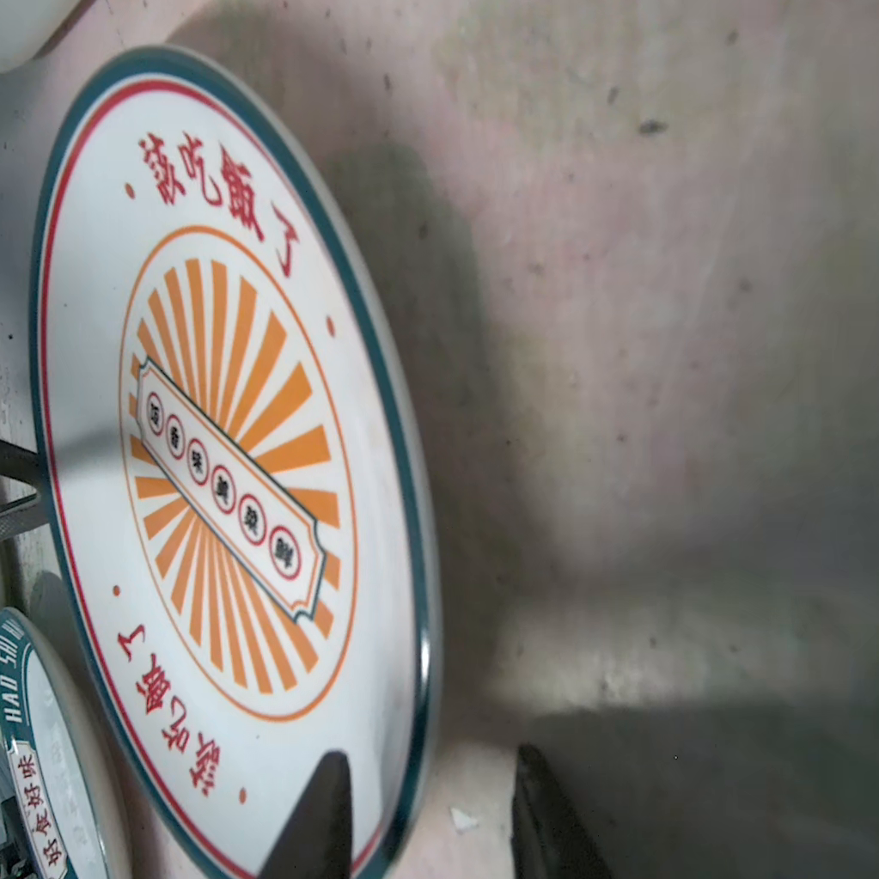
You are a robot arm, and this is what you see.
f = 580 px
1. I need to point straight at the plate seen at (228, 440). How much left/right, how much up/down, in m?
0.044 meters left and 0.027 meters up to line up with the plate seen at (228, 440).
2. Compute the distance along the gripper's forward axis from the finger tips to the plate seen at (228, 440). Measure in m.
About 0.058 meters.
